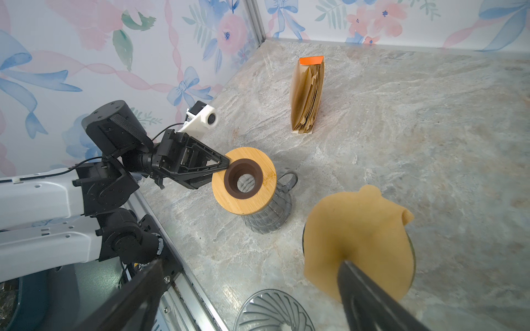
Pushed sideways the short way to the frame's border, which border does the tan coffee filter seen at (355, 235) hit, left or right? Right
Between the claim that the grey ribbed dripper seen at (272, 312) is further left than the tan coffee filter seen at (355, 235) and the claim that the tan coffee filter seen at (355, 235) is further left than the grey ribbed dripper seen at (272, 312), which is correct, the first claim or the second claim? The first claim
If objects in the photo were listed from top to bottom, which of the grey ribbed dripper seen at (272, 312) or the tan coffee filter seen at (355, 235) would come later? The grey ribbed dripper
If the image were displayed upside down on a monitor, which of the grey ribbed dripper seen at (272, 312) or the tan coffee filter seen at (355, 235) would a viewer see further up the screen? The grey ribbed dripper
